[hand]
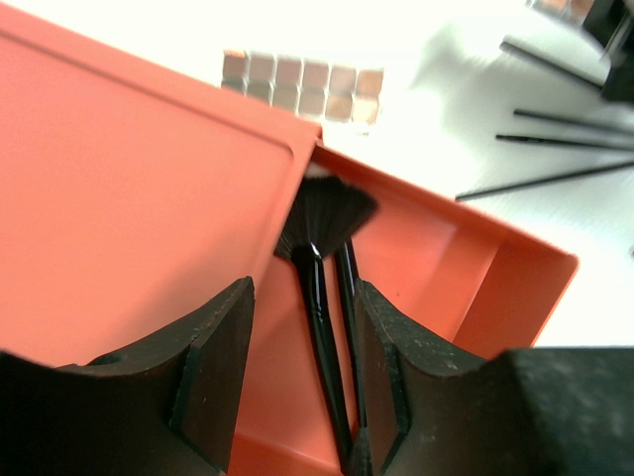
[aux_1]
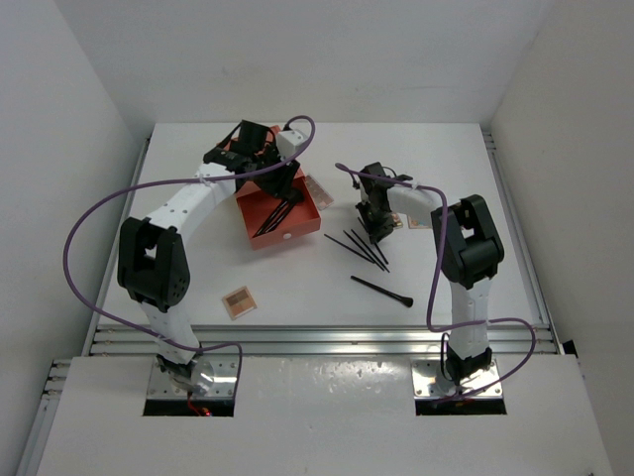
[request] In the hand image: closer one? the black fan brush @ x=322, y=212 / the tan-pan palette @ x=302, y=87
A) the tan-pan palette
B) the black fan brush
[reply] B
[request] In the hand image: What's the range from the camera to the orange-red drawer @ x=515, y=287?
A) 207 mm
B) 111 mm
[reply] A
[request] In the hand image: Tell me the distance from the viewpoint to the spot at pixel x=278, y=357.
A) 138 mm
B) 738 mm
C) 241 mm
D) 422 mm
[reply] C
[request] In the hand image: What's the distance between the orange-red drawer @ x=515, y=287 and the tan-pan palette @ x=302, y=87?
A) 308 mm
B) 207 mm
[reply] B
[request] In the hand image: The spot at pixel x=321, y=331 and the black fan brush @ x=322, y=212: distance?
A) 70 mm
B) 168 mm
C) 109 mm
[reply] A
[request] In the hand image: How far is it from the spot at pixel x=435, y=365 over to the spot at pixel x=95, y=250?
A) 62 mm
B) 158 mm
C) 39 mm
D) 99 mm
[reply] B
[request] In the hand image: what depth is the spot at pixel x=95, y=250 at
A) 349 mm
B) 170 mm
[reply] B
